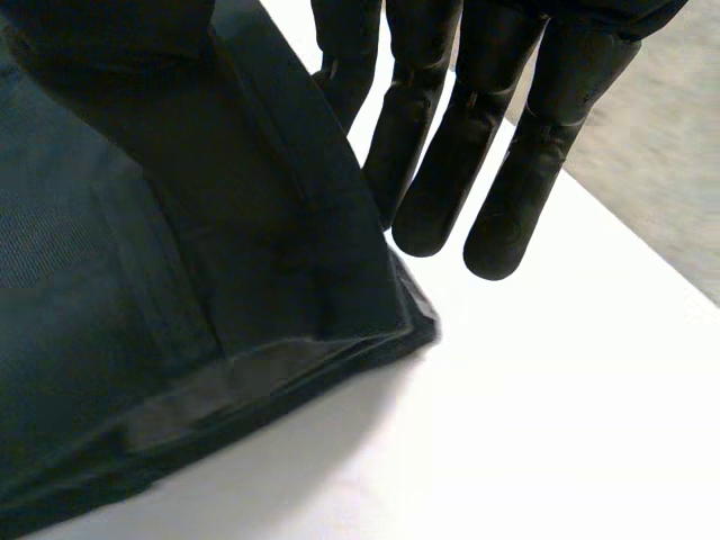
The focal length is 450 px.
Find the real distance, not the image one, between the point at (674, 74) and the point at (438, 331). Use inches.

About 16.6 in

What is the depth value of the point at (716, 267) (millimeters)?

About 533 mm

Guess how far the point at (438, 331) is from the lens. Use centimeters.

About 37.2 cm

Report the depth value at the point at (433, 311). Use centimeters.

About 38.0 cm

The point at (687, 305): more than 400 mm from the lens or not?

Yes

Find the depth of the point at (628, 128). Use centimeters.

About 54.4 cm

